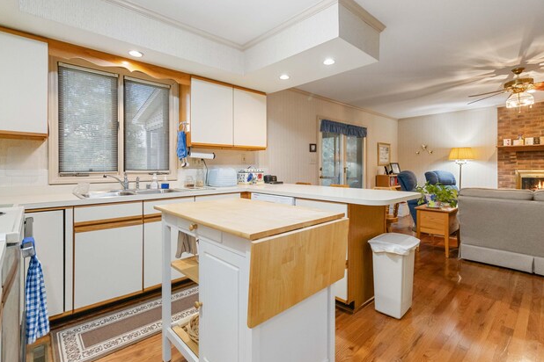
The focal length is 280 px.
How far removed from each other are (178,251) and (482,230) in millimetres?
3387

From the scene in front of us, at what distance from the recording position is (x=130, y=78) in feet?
9.94

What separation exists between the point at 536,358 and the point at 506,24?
2.93m

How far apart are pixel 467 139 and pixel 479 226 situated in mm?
4248

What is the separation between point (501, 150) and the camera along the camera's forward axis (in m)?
6.15

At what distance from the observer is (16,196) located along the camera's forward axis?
2346 millimetres

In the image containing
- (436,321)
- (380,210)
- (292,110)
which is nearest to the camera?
(436,321)

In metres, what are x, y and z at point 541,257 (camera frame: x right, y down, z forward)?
(2.82, 0.80, 2.89)

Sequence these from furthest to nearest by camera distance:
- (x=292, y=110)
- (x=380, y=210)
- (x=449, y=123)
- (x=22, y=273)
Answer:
1. (x=449, y=123)
2. (x=292, y=110)
3. (x=380, y=210)
4. (x=22, y=273)

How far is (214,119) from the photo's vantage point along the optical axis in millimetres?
3343

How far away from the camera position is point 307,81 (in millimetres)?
3480

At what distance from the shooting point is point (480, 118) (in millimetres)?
6384

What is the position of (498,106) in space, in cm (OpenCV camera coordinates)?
(500, -164, 612)

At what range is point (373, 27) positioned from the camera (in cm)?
273

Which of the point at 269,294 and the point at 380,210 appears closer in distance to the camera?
the point at 269,294

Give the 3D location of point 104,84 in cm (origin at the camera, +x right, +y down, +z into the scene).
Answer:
(-172, -99, 287)

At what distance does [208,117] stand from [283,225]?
2.43 m

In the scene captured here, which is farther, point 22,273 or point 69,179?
point 69,179

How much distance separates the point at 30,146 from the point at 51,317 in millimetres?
1442

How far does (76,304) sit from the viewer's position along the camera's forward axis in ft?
7.12

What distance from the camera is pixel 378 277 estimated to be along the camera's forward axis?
227 cm

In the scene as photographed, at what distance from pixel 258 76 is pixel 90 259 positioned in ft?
8.13
